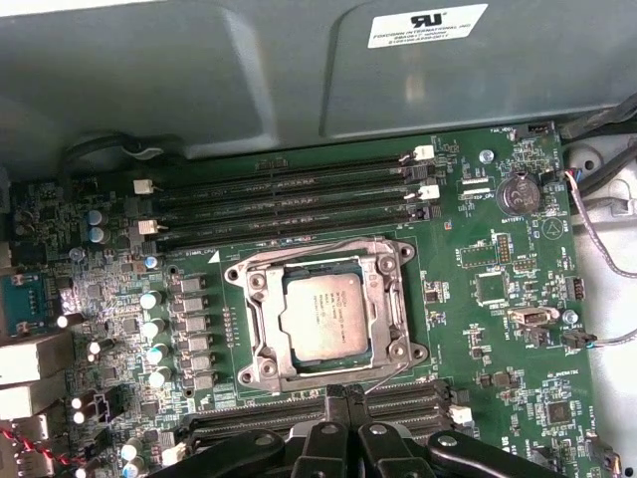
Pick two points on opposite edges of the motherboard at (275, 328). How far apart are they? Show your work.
Physical size ≈ 27.9 cm
Edge pixels: (72, 348), (584, 298)
Apparent size = √((584 - 72)² + (348 - 298)²) = 514 px
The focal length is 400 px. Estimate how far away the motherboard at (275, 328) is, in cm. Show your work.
Distance = focal length · physical size / apparent size = 400 · 27.9 / 514 = 21.7 cm
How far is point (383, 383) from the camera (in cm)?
21.3
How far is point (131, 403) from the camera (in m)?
0.21
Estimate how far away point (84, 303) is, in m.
0.21
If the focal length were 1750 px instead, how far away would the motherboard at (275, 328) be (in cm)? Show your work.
Distance = focal length · physical size / apparent size = 1750 · 27.9 / 514 = 95.0 cm
